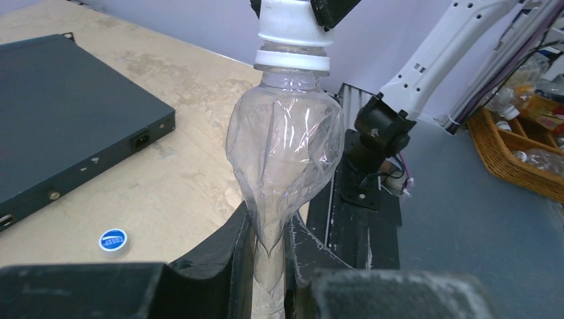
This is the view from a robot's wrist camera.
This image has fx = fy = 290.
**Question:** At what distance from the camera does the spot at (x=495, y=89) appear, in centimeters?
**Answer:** About 67 cm

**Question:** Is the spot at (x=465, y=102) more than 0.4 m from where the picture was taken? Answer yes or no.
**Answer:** Yes

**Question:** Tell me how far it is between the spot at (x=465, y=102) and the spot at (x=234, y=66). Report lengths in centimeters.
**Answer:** About 58 cm

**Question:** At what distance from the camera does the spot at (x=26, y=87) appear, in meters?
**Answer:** About 0.42 m

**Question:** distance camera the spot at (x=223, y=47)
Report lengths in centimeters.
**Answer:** About 76 cm

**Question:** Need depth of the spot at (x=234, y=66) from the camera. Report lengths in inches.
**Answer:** About 28 in

